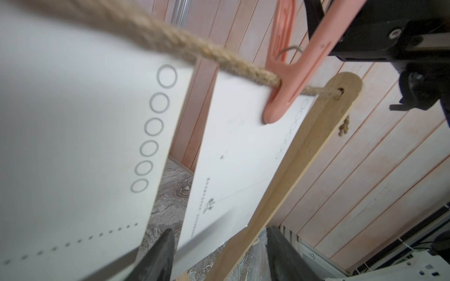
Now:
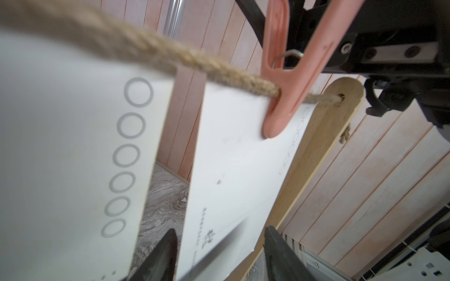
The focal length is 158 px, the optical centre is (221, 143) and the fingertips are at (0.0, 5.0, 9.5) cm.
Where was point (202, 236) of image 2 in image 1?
[204, 202]
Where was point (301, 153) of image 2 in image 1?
[301, 143]
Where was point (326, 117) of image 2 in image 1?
[325, 110]
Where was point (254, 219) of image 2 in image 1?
[250, 196]
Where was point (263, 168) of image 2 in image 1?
[262, 152]
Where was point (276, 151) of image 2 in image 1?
[273, 136]
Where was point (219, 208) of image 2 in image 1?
[221, 180]
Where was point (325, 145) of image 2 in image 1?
[323, 136]
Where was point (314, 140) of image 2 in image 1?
[313, 131]
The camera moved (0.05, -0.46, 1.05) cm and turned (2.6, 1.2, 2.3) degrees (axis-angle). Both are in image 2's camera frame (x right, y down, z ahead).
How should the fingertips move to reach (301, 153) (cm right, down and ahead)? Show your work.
In image 1: (301, 143)
Lens distortion: small
Without the rotation = (301, 143) rotated by (-2.6, -1.2, -2.3) degrees = (297, 147)
Shift in y = 147 − 153 = -6 px, too small to triangulate
Depth ≈ 14.0 cm
Right of the camera = (x − centre x) × depth ÷ focal length = (301 − 221) × 14.0 ÷ 158 = 7.1 cm
Down from the camera = (y − centre y) × depth ÷ focal length = (153 − 143) × 14.0 ÷ 158 = 0.9 cm
Offset = (right, down, depth) − fingertips = (7.1, 0.9, 14.0) − (0.0, 5.0, 9.5) = (7.1, -4.1, 4.5) cm
Between the fingers? no
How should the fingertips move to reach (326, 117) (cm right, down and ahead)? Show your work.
In image 1: (325, 110)
Lens distortion: small
Without the rotation = (325, 110) rotated by (-2.6, -1.2, -2.3) degrees = (318, 114)
Shift in x = 318 − 326 = -8 px, too small to triangulate
Depth ≈ 12.5 cm
Right of the camera ≈ 8.4 cm
Down from the camera ≈ -1.9 cm
Offset = (right, down, depth) − fingertips = (8.4, -1.9, 12.5) − (0.0, 5.0, 9.5) = (8.4, -6.9, 3.0) cm
Between the fingers? no
